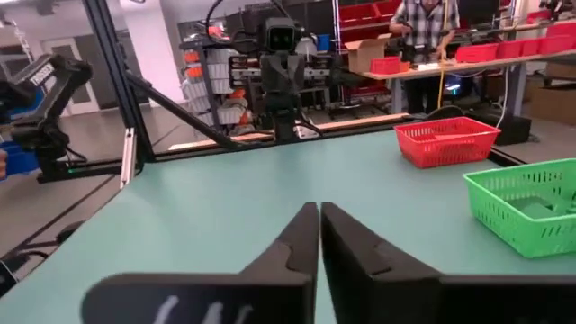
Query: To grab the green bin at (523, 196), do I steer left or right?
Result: right
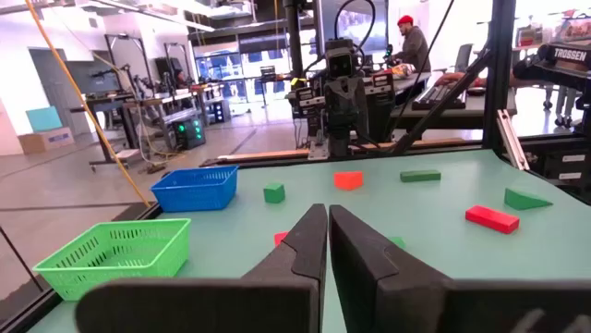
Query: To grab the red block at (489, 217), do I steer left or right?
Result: right
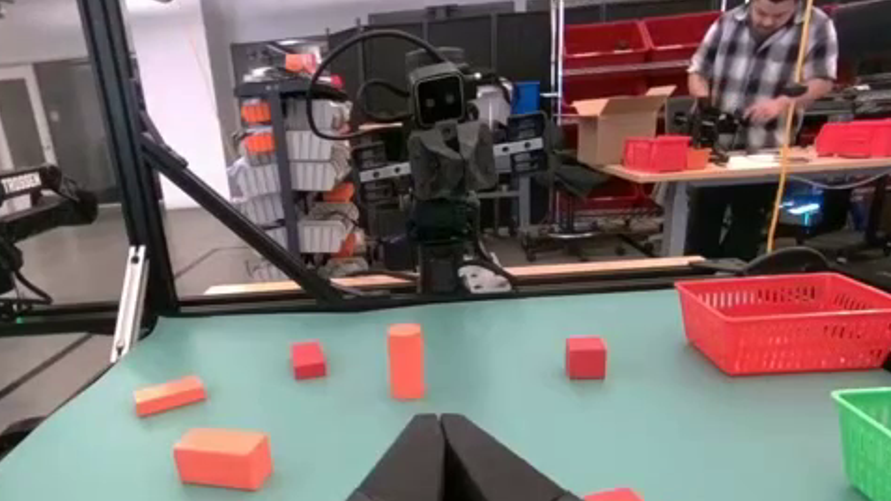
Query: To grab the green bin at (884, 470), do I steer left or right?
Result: right
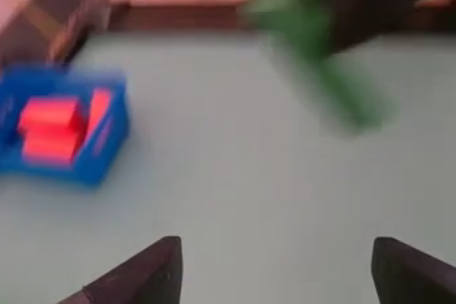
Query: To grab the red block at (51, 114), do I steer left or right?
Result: left
